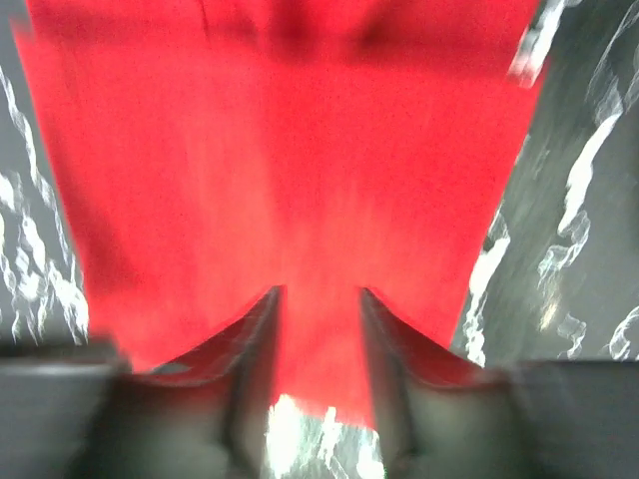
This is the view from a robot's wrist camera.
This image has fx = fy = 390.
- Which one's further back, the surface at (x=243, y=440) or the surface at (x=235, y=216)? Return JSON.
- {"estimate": "surface at (x=235, y=216)"}
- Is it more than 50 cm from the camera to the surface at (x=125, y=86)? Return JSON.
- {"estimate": false}
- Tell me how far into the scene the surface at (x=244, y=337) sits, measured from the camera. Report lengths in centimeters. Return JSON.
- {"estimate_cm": 9.5}
